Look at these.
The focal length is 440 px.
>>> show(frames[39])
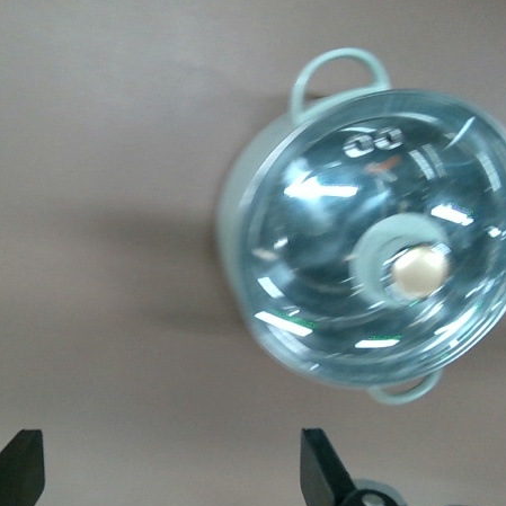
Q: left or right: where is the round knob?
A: Right
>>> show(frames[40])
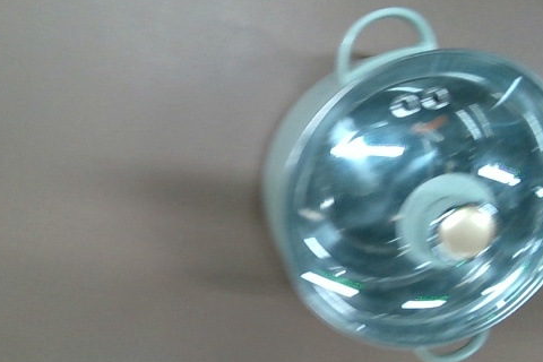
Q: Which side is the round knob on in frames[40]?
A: Right
